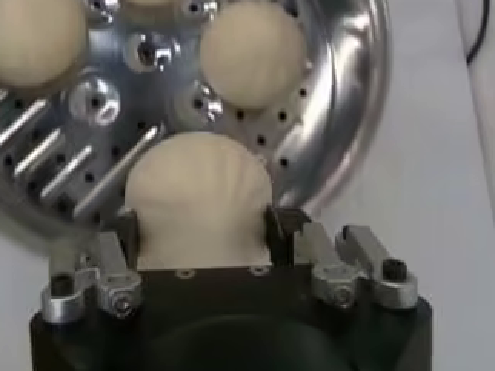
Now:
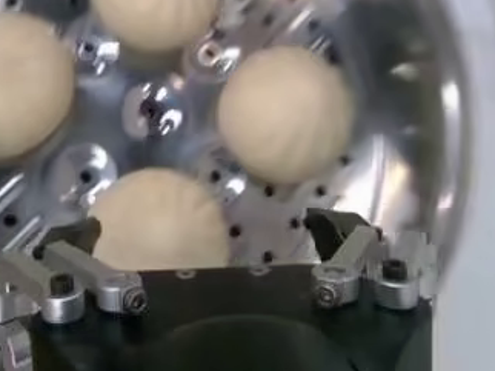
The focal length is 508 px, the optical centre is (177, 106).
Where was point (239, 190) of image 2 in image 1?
[217, 111]
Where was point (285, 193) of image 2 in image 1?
[253, 116]
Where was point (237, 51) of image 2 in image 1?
[215, 5]
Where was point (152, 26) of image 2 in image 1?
out of view
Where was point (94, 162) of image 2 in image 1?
[101, 91]
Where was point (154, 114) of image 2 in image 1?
[149, 55]
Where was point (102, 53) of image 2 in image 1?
[108, 5]
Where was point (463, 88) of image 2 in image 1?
[387, 27]
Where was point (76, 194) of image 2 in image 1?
[87, 115]
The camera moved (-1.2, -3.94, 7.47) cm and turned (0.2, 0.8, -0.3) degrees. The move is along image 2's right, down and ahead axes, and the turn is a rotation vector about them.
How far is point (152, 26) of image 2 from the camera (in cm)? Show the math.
Match in image 1: out of view, so can't triangulate
Depth by eye ≈ 26.3 cm
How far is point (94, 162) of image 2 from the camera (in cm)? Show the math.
Match in image 1: (101, 91)
Lens distortion: small
Without the rotation = (101, 91) rotated by (-0.2, -0.8, 0.3) degrees = (94, 92)
Parallax in y = 92 - 162 = -70 px
Pixels from centre = 92 - 106 = -14 px
Depth = (focal length · move down - pixels from centre · move ahead) / parallax = (508 · (-3.94) - (-14) · 7.47) / (-70) = (-2001.52 - (-104.58)) / (-70) = -1896.94 / (-70) = 27.1 cm
